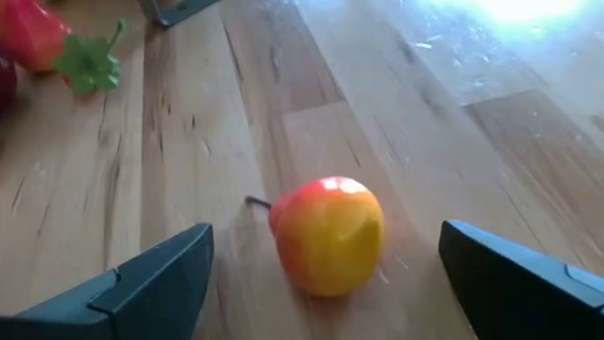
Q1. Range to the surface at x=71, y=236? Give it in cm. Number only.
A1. 12.0

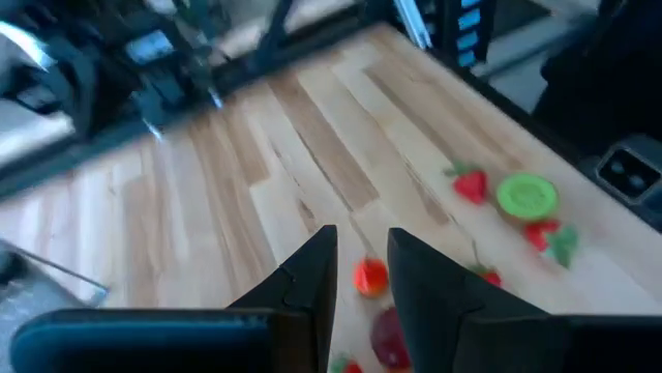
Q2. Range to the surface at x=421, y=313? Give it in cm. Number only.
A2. 7.7

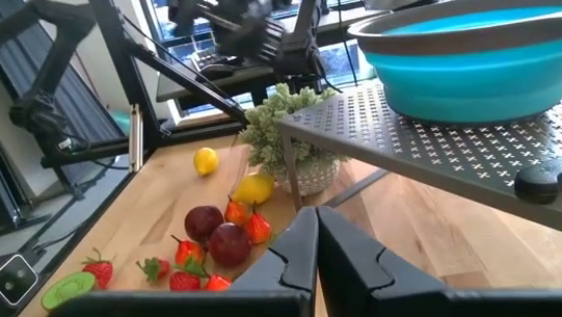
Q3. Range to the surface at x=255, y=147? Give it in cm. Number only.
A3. 42.8

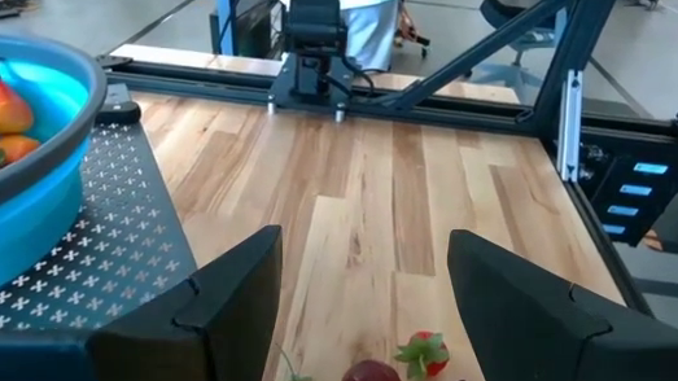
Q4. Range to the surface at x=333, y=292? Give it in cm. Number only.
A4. 40.6

